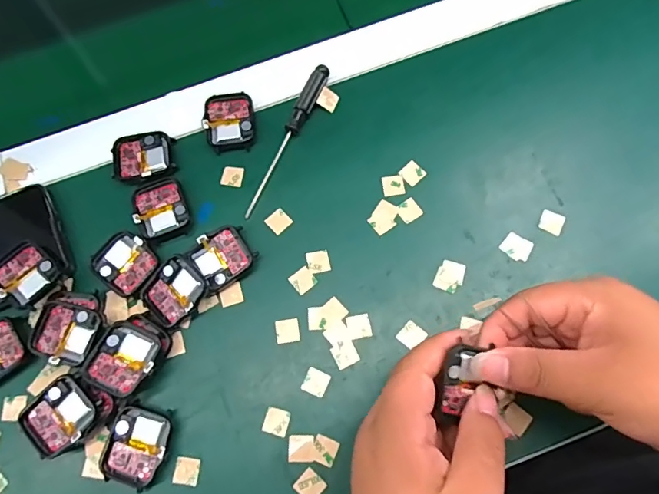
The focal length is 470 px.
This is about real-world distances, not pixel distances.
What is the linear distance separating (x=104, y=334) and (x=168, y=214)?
0.093 m

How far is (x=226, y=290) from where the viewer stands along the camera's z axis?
0.327 meters

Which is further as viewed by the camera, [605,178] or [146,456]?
[605,178]

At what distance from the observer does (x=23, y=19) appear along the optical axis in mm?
668

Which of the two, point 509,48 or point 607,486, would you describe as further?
point 509,48

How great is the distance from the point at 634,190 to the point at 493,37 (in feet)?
0.533

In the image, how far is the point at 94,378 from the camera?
293mm

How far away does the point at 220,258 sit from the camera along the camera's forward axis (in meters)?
0.328

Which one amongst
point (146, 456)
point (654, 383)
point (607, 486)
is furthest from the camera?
point (607, 486)

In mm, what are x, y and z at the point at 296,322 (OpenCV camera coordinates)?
(-23, 52, 321)

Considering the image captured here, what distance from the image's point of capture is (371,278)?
0.328 m

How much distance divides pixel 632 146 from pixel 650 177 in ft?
0.087

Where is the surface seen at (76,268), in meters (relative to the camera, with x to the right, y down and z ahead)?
(-0.180, 0.015, 0.336)

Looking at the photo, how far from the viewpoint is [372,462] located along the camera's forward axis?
9.28 inches

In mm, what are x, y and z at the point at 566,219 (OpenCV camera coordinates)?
(168, -19, 334)

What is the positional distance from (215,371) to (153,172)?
6.00 inches

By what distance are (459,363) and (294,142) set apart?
203 mm

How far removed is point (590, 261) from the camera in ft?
1.066

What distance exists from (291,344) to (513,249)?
0.547ft

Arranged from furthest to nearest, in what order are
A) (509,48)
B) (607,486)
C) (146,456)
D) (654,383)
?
1. (509,48)
2. (607,486)
3. (146,456)
4. (654,383)

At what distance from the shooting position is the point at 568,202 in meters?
0.338

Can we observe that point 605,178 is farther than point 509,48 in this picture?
No

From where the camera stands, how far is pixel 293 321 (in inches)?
12.67
